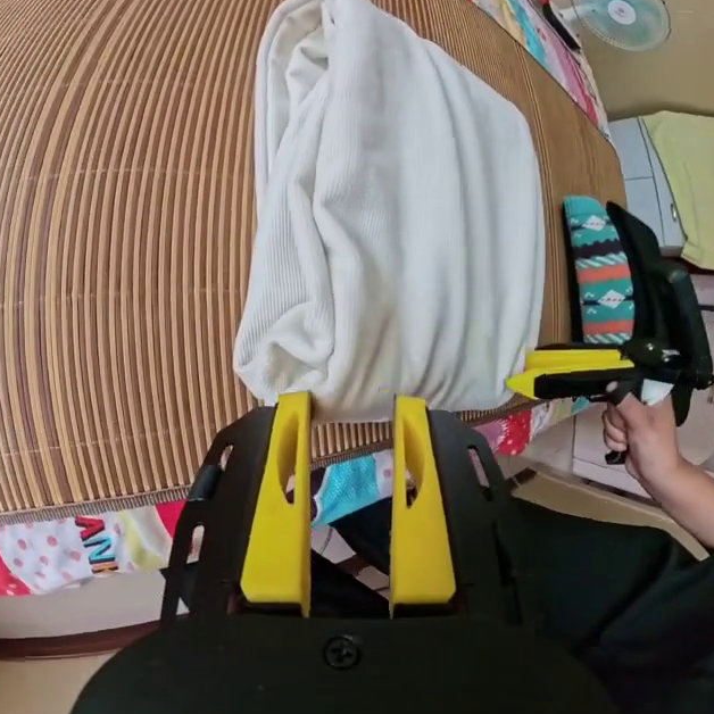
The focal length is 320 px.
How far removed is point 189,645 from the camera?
37mm

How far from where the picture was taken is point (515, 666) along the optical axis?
35mm

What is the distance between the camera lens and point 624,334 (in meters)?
0.494

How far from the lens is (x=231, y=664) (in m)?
0.036

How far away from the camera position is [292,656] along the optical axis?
38 millimetres

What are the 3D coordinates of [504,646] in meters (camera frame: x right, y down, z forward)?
(0.027, 0.051, 0.039)

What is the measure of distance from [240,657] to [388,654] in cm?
2.6

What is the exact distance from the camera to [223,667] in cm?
3.5

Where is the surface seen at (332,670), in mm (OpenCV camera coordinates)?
(-4, 51, 36)

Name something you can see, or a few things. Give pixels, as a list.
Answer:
- bamboo mat (34, 245)
- white pants (392, 198)

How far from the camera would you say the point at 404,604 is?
5.5 cm

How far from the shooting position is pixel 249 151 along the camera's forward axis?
0.195 m

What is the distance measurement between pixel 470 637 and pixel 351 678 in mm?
22
